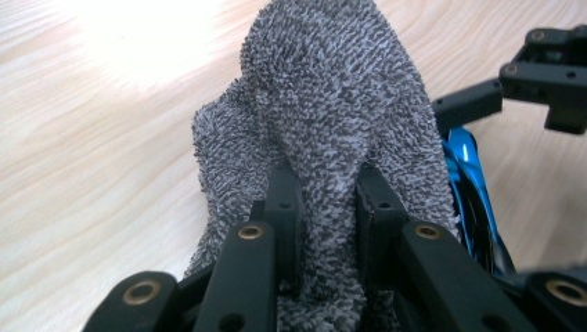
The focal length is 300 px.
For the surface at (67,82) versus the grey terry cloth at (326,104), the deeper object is the surface at (67,82).
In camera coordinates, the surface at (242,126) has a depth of 97 mm.
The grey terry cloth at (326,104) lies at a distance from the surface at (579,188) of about 238 mm.
